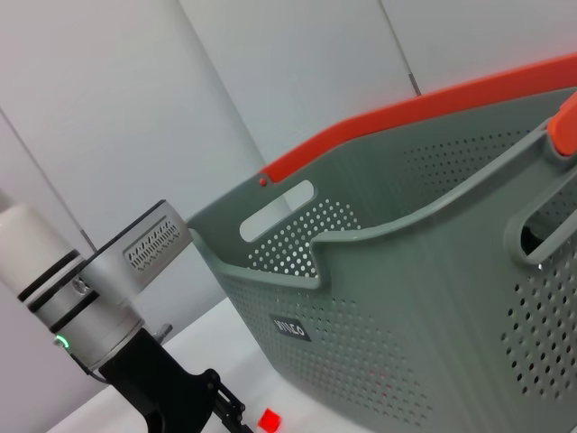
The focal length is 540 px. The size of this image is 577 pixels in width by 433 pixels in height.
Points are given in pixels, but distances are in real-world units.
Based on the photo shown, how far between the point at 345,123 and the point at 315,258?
0.31 m

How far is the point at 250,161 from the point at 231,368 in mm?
365

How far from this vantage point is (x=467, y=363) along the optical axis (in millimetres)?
307

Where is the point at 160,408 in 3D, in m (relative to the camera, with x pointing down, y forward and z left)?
(0.144, 0.417, 0.101)

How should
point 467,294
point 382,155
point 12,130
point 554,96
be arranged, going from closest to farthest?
point 467,294 < point 554,96 < point 382,155 < point 12,130

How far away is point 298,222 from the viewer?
611 mm

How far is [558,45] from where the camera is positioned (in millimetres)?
403

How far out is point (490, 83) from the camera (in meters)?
0.45

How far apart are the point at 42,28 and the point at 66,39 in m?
0.03

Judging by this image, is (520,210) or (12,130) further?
(12,130)

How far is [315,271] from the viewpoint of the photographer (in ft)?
2.01

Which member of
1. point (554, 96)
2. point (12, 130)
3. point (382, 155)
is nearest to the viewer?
point (554, 96)

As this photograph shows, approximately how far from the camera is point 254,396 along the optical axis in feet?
1.85

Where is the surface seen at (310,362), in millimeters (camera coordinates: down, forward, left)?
(119, 449, -13)

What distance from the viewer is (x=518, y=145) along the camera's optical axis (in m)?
0.29

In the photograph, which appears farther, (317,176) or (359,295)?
(317,176)

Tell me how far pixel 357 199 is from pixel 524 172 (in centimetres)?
34.0

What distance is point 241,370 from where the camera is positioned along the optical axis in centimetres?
62.3

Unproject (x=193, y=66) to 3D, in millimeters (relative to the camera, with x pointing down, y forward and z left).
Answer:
(-230, 833, 153)

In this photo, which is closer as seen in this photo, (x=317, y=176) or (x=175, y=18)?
(x=317, y=176)

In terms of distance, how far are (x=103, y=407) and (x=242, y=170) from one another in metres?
0.40

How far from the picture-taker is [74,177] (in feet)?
2.60

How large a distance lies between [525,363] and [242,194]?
339mm
